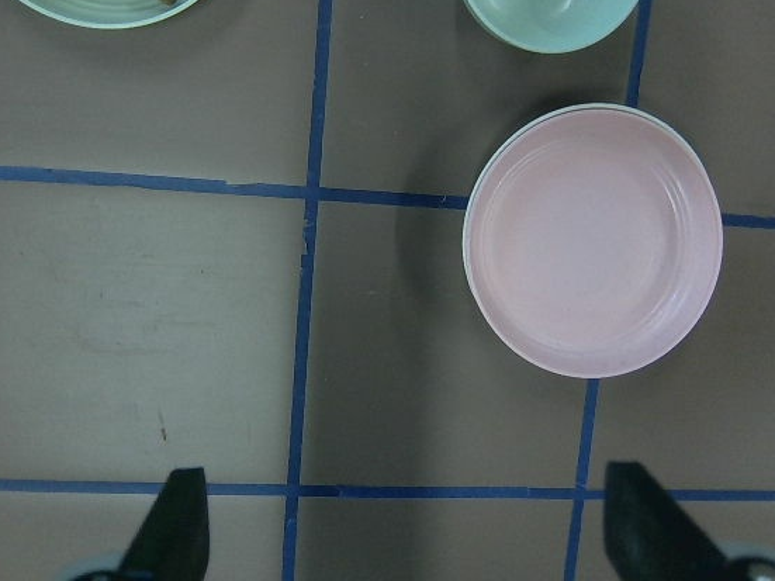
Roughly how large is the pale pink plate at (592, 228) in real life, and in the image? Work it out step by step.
True span ~ 20.7 cm
Opposite edges: (533, 121), (653, 360)
Apparent span = sqrt((653 - 533)**2 + (360 - 121)**2) = 267 px
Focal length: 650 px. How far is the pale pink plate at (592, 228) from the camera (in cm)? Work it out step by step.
Distance = focal length * true span / apparent span = 650 * 20.7 / 267 = 50.4 cm
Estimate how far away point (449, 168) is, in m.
0.50
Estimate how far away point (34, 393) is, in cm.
49.4
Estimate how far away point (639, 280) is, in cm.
52.1
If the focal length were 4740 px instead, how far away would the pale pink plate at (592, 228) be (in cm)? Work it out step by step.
Distance = focal length * true span / apparent span = 4740 * 20.7 / 267 = 367.5 cm
